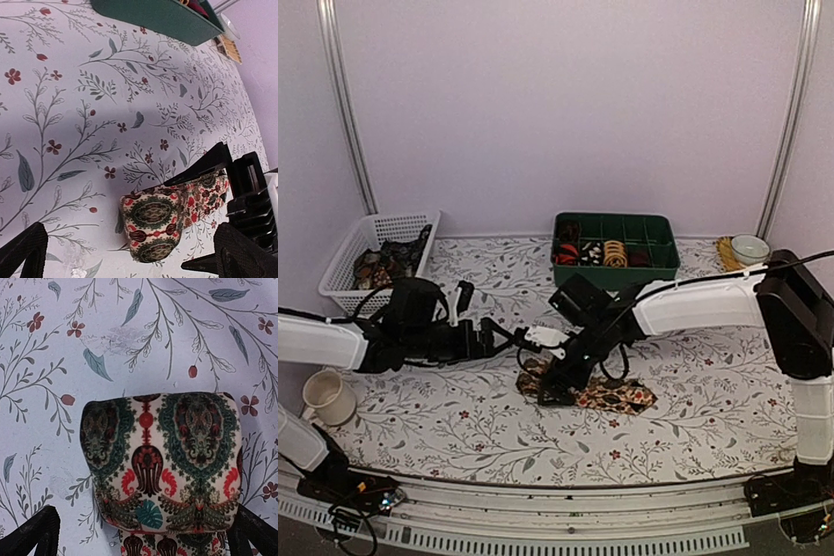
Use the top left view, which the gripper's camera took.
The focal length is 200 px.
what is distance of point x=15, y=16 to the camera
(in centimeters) Somewhere near 16.2 centimeters.
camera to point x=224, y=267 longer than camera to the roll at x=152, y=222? no
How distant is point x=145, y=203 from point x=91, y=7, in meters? 0.271 meters or so.
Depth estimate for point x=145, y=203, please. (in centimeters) Close to 16.2 centimeters.
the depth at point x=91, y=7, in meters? It's about 0.241 meters away.
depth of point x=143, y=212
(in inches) Its depth is about 6.3 inches.
